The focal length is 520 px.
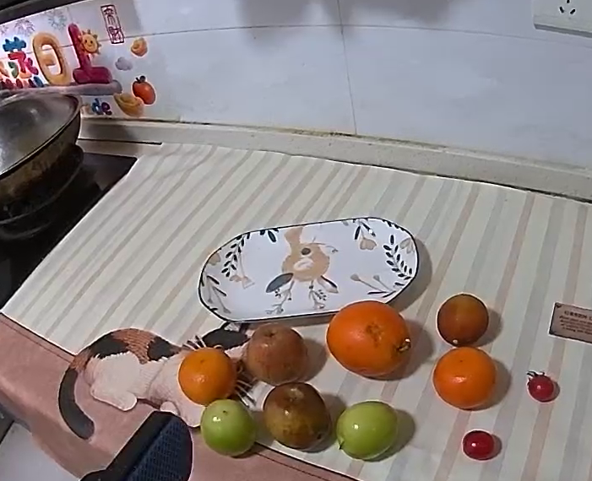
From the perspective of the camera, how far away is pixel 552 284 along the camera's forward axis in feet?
1.89

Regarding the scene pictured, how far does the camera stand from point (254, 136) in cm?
91.6

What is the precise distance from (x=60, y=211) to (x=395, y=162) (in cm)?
62.2

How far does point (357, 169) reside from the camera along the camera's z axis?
0.83 m

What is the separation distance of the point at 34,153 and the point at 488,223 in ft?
2.41

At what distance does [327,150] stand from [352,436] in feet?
1.70

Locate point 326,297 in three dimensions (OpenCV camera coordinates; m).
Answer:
(0.036, 0.069, 0.633)

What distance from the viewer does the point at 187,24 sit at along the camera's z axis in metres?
0.82

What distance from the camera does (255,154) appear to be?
0.92 metres

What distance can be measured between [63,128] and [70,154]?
77mm

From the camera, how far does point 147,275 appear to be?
74.7 centimetres

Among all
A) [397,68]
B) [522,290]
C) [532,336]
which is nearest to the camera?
[532,336]

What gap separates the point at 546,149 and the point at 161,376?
59.9cm

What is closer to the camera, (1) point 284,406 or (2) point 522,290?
(1) point 284,406

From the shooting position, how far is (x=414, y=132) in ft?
2.51

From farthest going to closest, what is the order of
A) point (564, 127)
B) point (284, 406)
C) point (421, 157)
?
point (421, 157) → point (564, 127) → point (284, 406)

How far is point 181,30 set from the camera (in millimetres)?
839

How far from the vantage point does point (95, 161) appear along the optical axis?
105.2 centimetres

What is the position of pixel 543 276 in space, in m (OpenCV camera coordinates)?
(0.302, 0.043, 0.589)

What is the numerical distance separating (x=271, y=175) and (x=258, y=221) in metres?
0.12

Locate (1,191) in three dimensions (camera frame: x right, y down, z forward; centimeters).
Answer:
(-52.4, -9.0, 81.0)

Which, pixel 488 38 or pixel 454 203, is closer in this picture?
pixel 488 38

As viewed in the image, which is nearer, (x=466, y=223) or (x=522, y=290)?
(x=522, y=290)
